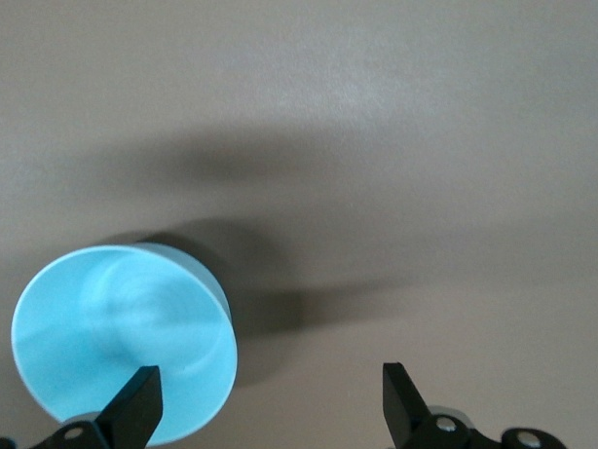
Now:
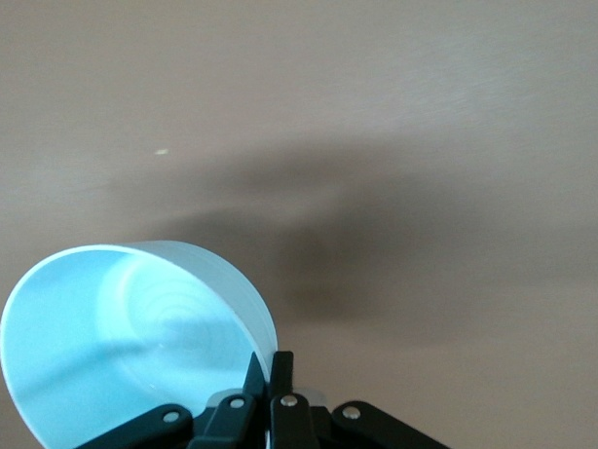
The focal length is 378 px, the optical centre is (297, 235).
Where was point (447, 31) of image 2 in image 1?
[196, 62]
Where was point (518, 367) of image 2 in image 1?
[305, 405]
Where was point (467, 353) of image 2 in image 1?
[254, 394]
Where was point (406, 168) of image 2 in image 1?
[169, 207]
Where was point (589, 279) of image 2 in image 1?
[360, 316]
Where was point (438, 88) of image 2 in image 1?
[193, 122]
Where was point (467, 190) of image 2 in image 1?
[234, 230]
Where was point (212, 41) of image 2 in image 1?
out of view
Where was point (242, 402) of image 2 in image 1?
on the gripper
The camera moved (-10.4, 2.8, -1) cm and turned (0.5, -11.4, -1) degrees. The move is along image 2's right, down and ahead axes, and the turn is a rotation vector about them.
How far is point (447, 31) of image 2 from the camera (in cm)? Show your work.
In image 1: (196, 62)
Lens distortion: small
Without the rotation = (196, 62) rotated by (-0.5, 11.4, 1) degrees = (277, 70)
Parallax in x = 277 - 447 = -170 px
Pixels from centre = 277 - 297 = -20 px
Depth = (focal length · move right - pixels from centre · move ahead) / parallax = (378 · (-10.4) - (-20) · (-1)) / (-170) = (-3931.2 - 20) / (-170) = -3951.2 / (-170) = 23.2 cm
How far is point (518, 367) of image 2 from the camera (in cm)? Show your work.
In image 1: (305, 405)
Lens distortion: small
Without the rotation = (305, 405) rotated by (-0.5, 11.4, 1) degrees = (379, 414)
Parallax in x = 379 - 518 = -139 px
Pixels from centre = 379 - 297 = 82 px
Depth = (focal length · move right - pixels from centre · move ahead) / parallax = (378 · (-10.4) - 82 · (-1)) / (-139) = (-3931.2 - (-82)) / (-139) = -3849.2 / (-139) = 27.7 cm
